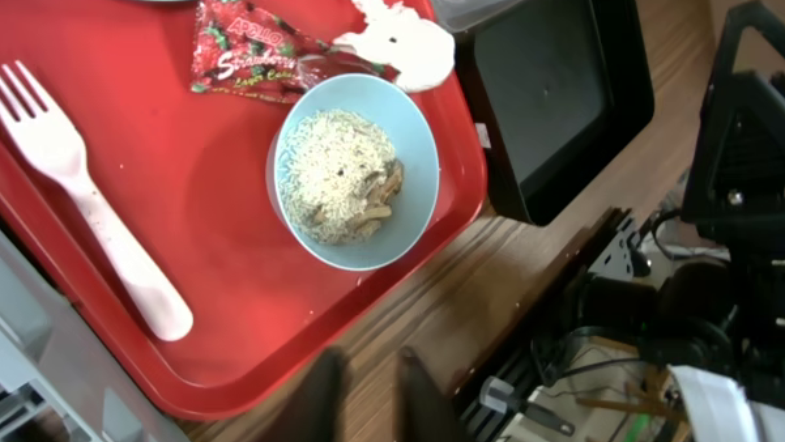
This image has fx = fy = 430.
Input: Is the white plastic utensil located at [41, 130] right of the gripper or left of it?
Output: left
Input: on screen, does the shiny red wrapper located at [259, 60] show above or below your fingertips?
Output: above
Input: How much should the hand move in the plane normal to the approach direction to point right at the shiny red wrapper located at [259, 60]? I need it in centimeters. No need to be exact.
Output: left 7; up 4
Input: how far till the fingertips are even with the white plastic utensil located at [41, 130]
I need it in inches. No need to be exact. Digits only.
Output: 5
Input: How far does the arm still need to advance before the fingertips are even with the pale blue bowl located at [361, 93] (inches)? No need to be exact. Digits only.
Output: 8
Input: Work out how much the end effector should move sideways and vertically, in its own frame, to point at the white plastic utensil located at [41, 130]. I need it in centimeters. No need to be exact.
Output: left 16; up 2
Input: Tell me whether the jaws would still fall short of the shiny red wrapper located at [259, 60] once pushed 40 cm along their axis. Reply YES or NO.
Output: NO
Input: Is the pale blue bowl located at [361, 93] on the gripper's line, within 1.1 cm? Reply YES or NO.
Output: NO
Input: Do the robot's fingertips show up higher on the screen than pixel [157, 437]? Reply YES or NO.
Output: YES
